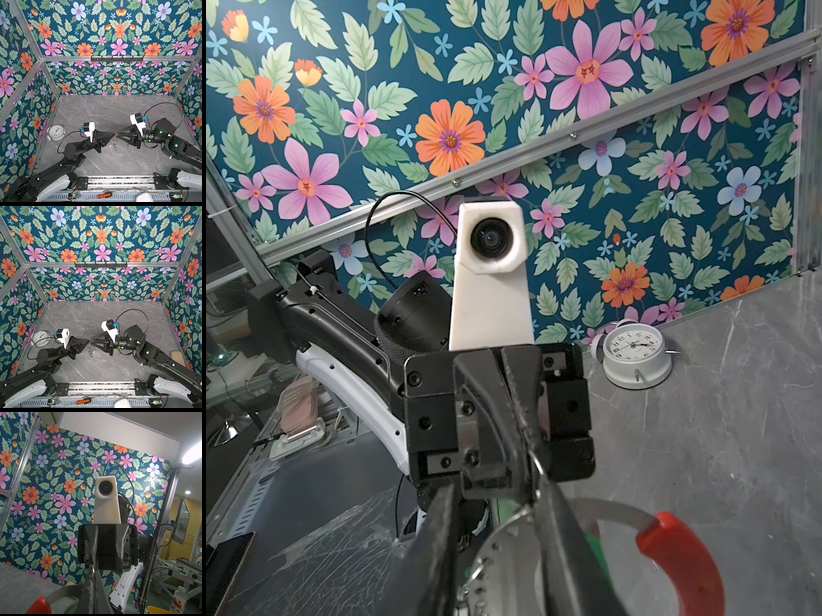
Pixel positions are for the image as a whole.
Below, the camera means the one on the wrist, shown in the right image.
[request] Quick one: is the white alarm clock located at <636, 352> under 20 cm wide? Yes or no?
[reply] Yes
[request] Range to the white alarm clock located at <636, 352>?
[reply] 60.5 cm
